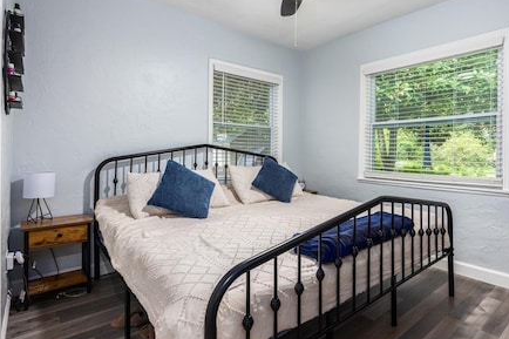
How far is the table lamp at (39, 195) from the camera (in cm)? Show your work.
Endpoints: (38, 172), (38, 220)
Real size: about 36.3 cm
Apparent size = 220 - 172 = 48 px
Focal length: about 310 px
Depth = focal length * real size / apparent size = 310 * 36.3 / 48 = 234.4 cm
